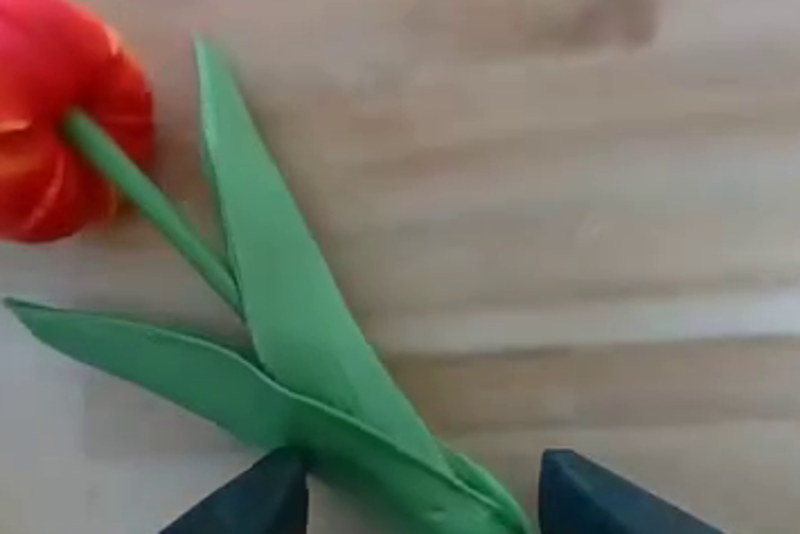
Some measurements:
- measured fingertip distance to the green leaves: 31 mm
- up/down move to align with the red tulip (tool frame): 54 mm up
- the red tulip lateral side: left
